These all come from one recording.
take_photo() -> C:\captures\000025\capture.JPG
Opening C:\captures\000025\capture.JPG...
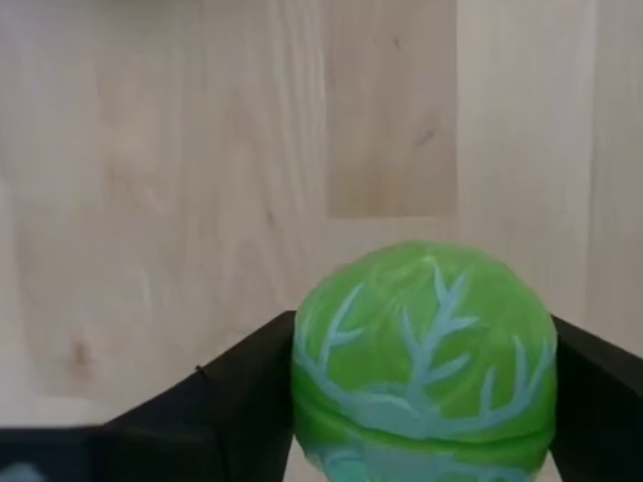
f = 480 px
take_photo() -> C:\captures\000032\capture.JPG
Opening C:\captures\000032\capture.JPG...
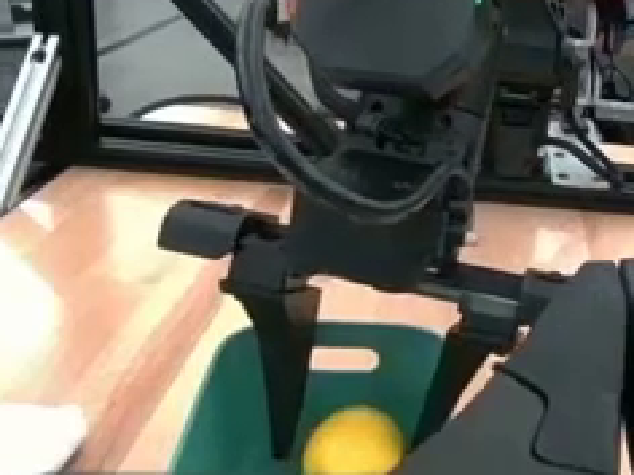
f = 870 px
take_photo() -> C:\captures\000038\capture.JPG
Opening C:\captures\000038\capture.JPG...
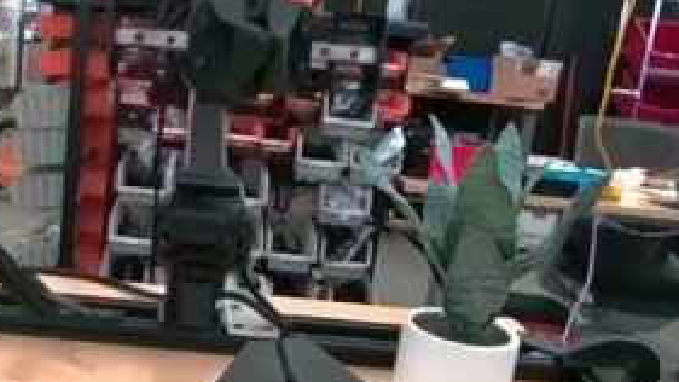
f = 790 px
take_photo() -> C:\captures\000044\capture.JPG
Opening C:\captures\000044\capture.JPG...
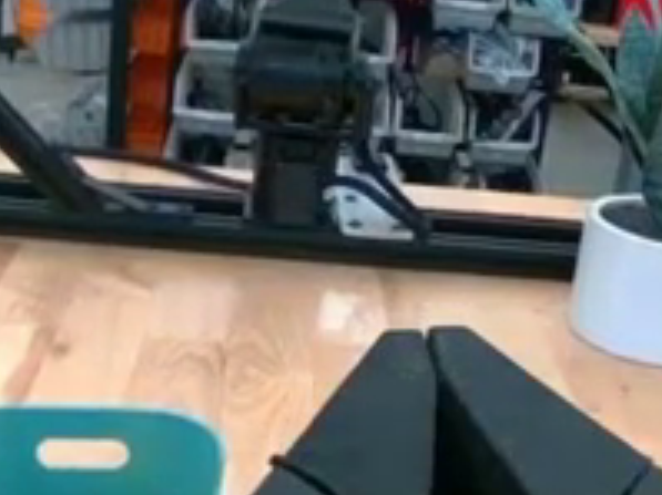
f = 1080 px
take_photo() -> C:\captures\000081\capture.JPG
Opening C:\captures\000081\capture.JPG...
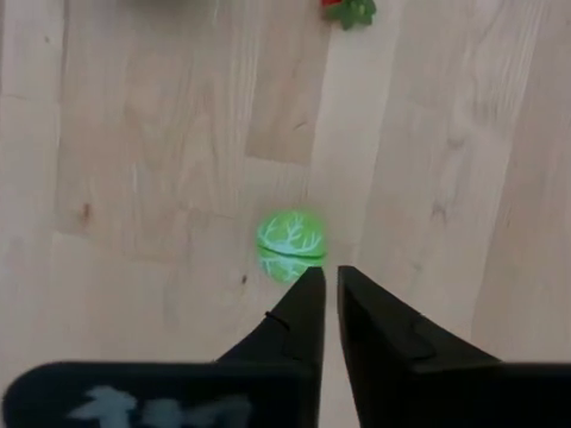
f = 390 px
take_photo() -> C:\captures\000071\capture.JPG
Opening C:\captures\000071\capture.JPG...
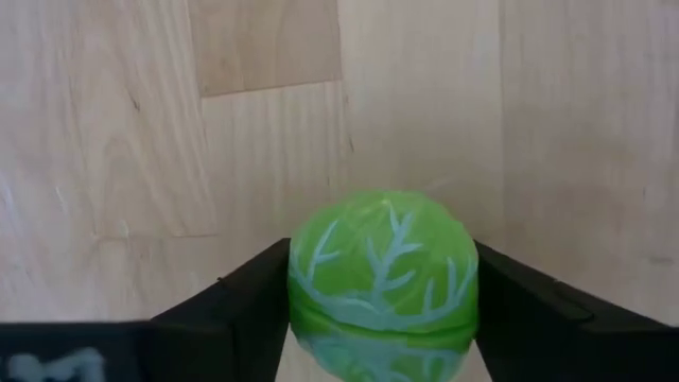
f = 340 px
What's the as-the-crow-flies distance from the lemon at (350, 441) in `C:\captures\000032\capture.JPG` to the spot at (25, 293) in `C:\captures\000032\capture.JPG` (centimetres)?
Roughly 27.3 centimetres.
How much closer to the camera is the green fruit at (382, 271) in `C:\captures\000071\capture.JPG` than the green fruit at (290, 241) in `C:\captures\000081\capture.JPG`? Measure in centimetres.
17.7 centimetres.
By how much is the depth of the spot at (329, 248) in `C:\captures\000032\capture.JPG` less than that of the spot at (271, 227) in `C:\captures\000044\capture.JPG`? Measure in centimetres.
40.1 centimetres.
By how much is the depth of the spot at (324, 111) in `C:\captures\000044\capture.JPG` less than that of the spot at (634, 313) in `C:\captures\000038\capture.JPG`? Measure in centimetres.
226.5 centimetres.
